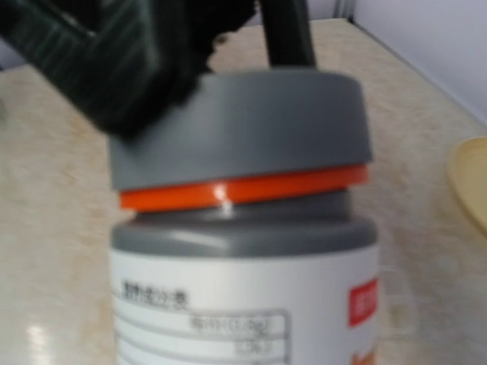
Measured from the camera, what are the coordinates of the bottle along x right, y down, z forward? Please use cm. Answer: (0.1, 1.0, 5.1)
